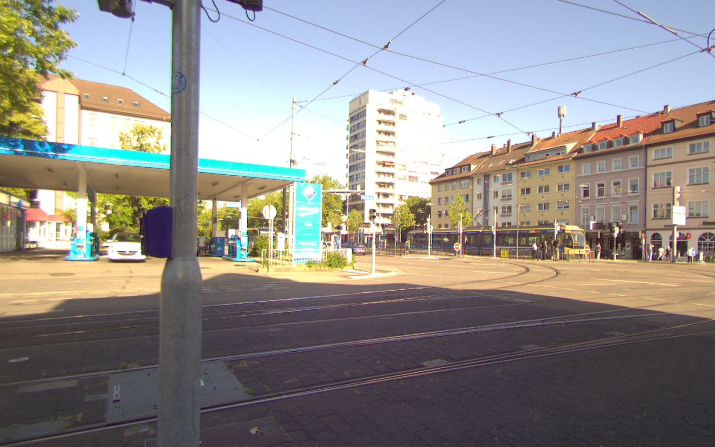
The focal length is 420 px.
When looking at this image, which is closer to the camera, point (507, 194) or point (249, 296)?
point (249, 296)

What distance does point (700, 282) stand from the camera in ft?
47.0

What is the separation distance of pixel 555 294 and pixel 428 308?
4440 mm

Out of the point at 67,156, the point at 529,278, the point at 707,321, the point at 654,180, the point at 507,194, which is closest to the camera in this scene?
the point at 707,321

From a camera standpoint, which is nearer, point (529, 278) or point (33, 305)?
point (33, 305)

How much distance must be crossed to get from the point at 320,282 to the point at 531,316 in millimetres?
7651

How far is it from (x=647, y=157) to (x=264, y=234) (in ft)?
164

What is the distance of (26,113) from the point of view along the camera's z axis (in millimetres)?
45327

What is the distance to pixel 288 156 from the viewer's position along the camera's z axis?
32.6 metres

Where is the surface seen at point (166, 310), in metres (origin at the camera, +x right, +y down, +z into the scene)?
(-3.45, 1.52, 7.60)

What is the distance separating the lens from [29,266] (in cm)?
1605

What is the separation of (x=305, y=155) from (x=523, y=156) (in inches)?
2052

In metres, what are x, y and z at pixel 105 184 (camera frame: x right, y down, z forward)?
(-17.78, -2.61, 30.12)

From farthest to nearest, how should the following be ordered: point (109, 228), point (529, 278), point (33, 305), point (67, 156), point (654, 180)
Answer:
1. point (654, 180)
2. point (109, 228)
3. point (67, 156)
4. point (529, 278)
5. point (33, 305)

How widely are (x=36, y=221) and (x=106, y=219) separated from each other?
7.60 meters

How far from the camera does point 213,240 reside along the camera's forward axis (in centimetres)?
3152

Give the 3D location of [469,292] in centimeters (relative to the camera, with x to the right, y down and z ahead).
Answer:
(296, 175, 1106)

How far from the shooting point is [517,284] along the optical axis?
12.9 meters

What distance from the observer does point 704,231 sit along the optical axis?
50771 millimetres

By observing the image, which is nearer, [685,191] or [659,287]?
[659,287]

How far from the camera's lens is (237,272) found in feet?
54.6

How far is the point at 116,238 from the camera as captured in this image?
21.5 m

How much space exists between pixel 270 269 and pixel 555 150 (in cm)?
6168
